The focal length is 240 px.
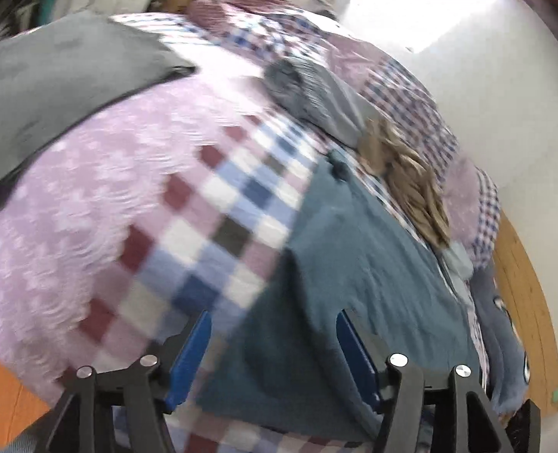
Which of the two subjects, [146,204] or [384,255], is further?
[384,255]

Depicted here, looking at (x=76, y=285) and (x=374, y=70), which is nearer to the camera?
(x=76, y=285)

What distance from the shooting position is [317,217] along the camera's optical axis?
0.621 feet

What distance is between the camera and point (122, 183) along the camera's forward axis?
0.12m

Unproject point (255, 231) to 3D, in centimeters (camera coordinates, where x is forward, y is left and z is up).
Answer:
(16.7, 1.7, -0.3)

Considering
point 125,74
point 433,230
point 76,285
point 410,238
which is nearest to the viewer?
point 76,285

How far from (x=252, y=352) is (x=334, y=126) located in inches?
16.92

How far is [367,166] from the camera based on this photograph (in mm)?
471

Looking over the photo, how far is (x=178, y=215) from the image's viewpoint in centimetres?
14.0

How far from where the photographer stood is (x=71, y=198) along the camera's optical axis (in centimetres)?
10.2

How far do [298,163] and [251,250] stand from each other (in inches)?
5.14

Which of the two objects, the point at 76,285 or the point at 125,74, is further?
the point at 125,74

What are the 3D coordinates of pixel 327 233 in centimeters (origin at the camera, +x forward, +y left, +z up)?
(18.4, -3.8, -0.5)

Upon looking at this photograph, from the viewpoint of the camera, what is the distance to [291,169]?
0.767 feet

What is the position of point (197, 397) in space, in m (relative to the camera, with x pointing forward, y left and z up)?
(0.113, 0.051, -0.105)

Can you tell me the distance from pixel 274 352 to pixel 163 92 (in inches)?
9.32

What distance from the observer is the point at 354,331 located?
0.09m

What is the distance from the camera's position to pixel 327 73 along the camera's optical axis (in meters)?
0.42

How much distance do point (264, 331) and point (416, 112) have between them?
101.9 centimetres

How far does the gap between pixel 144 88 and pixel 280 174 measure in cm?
15.8

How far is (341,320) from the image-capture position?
99mm

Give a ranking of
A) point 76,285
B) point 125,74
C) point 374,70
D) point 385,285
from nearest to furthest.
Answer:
point 76,285
point 125,74
point 385,285
point 374,70

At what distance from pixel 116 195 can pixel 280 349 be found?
0.14 meters
